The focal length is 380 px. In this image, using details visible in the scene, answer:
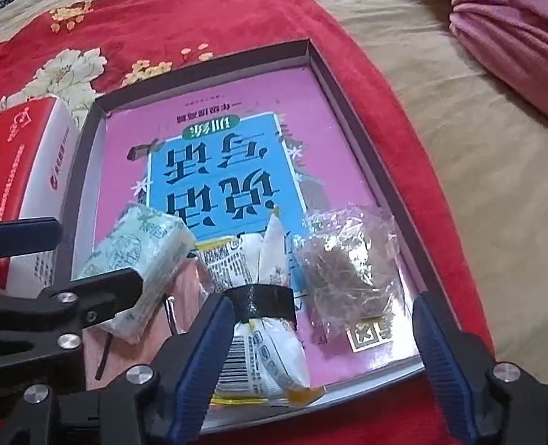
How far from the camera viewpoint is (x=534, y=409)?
0.06m

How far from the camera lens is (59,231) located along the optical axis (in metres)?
0.19

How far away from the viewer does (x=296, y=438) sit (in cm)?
17.5

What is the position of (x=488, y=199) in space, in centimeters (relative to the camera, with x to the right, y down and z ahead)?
(15.4, -1.6, 23.8)

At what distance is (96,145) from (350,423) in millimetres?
306

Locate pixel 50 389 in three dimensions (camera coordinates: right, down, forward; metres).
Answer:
(-0.055, 0.040, 0.073)

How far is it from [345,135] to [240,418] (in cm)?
21.6

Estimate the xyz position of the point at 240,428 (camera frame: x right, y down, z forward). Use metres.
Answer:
(-0.019, 0.099, 0.162)

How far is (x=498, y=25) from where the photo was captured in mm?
277

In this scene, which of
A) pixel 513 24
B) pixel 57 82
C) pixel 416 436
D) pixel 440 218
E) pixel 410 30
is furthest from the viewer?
pixel 57 82

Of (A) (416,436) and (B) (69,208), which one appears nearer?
(A) (416,436)

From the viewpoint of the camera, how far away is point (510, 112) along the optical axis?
0.927 ft

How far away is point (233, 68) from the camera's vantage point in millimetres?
340

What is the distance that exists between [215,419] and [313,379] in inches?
2.25

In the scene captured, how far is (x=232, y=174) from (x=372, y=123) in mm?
114

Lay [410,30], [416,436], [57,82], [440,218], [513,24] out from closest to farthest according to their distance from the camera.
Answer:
[416,436] < [440,218] < [513,24] < [410,30] < [57,82]

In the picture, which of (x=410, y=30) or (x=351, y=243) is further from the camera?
(x=410, y=30)

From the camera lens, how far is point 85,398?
3.01 inches

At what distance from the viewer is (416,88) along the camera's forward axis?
12.35 inches

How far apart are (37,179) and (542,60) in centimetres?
41.5

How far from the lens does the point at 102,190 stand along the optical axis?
0.978ft

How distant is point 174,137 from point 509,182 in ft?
0.92

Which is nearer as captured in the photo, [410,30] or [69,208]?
[69,208]
